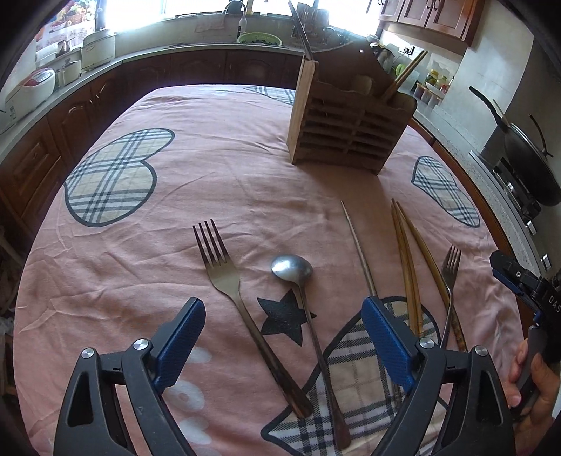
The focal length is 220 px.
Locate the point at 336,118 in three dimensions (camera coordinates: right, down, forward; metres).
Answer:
(0.061, -0.141, 0.218)

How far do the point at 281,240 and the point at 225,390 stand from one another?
132mm

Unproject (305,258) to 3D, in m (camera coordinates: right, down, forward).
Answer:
(0.018, 0.016, 0.187)

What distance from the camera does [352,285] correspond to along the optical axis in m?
0.18

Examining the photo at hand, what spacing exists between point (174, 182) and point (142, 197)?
1.55 inches

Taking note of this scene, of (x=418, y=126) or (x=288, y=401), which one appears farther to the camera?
(x=418, y=126)

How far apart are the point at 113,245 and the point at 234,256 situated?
0.12 meters

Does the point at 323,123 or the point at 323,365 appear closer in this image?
the point at 323,365

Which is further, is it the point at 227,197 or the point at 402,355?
the point at 227,197

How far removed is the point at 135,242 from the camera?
160 millimetres

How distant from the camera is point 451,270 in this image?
210 mm

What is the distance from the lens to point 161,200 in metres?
0.19

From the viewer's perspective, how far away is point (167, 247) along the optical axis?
0.17m

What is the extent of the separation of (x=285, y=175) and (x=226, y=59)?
1.22 meters

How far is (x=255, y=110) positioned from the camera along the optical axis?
346mm

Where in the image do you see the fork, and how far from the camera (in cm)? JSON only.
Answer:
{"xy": [224, 277], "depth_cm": 16.2}

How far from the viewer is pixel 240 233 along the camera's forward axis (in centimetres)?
18.8

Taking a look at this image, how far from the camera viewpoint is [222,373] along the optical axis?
122mm
